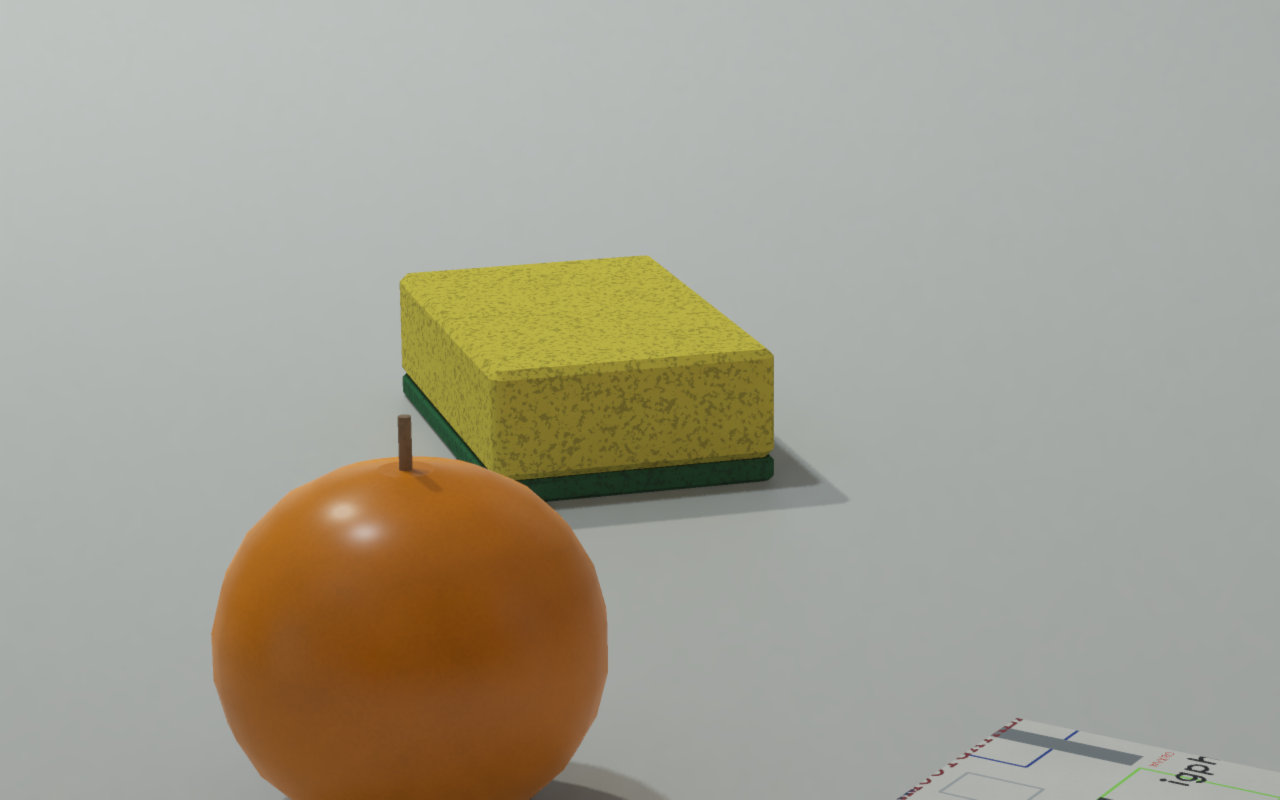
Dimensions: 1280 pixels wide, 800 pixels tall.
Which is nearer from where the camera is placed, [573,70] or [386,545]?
[386,545]

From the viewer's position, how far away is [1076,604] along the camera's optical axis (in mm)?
755

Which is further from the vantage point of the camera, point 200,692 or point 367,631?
point 200,692

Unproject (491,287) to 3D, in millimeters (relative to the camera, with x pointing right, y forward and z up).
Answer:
(-40, 905, 30)

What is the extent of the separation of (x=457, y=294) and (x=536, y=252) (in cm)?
19.8

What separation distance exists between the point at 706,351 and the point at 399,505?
0.238m

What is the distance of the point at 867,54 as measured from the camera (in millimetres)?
1448

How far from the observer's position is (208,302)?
103.4cm

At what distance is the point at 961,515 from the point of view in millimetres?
819

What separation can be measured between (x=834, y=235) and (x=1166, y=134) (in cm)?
21.2

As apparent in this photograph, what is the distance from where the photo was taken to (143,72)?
1425 millimetres

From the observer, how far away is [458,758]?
23.74 inches

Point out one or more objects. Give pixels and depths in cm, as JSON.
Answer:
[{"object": "sponge", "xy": [587, 377], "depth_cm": 82.7}]

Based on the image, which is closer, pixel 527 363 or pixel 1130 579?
pixel 1130 579

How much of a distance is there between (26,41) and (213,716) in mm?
862

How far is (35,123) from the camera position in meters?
1.318

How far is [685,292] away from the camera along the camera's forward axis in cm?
89.7

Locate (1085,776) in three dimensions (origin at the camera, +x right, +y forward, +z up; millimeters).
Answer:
(86, 656, -73)
